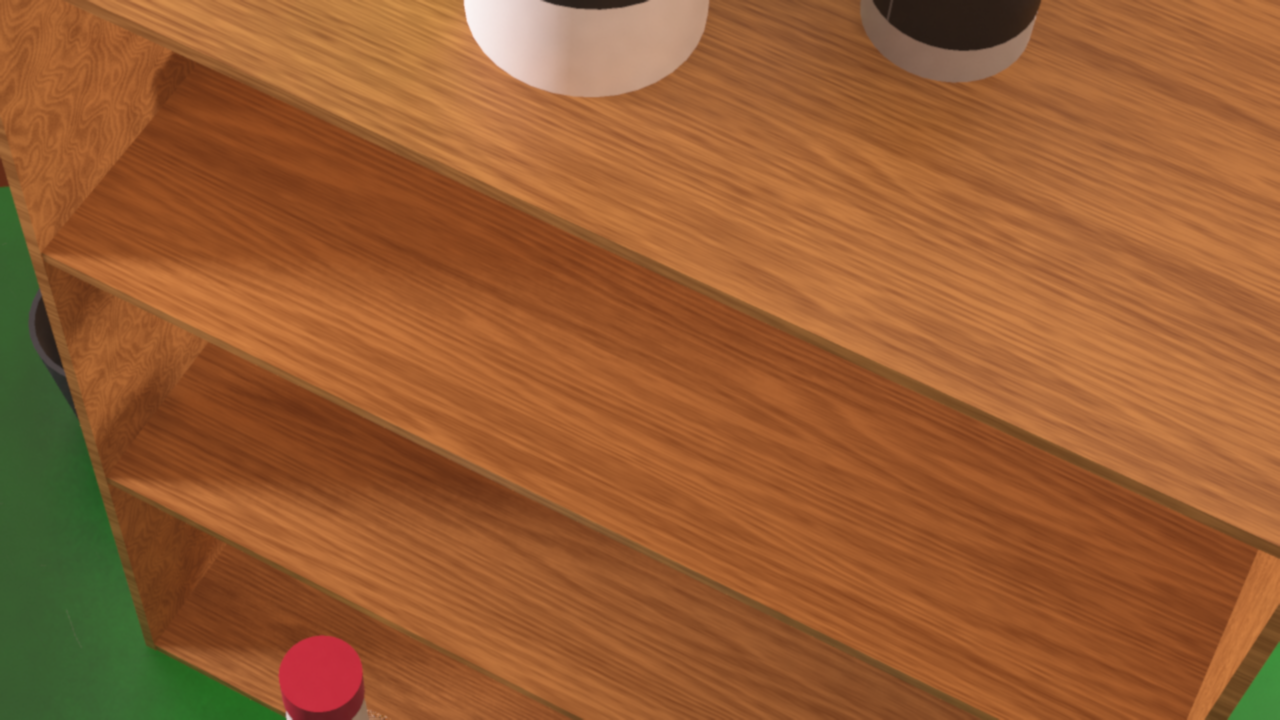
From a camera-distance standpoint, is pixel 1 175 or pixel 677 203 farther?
pixel 1 175

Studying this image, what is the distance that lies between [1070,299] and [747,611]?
0.353 meters

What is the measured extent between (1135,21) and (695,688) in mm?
369

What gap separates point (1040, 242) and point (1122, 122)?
55 millimetres

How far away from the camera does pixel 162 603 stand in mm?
1133

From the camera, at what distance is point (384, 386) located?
0.836 m

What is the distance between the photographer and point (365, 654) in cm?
115.1

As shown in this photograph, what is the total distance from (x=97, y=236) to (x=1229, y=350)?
43.0 cm

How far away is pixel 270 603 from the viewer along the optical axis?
1.163 meters

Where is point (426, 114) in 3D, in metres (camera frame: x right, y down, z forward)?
(-0.064, -0.074, 0.689)

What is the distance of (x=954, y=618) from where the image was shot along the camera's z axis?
0.798 m

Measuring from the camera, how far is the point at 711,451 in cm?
82.9

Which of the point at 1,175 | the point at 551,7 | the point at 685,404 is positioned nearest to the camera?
the point at 551,7

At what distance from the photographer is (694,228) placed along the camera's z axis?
0.671m

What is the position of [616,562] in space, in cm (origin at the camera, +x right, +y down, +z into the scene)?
(-1.0, 8.8, 99.5)

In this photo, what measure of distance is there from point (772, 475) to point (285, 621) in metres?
0.413

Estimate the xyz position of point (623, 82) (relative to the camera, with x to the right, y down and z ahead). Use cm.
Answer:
(-0.5, -8.4, 69.2)

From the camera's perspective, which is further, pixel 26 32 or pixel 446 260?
pixel 446 260

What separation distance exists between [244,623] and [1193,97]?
2.034 ft

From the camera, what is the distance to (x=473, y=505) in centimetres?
100.6

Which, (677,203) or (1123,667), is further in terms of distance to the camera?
(1123,667)

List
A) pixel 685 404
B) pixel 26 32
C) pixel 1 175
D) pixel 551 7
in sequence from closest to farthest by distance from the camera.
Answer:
pixel 551 7
pixel 26 32
pixel 685 404
pixel 1 175

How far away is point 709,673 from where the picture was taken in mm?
969
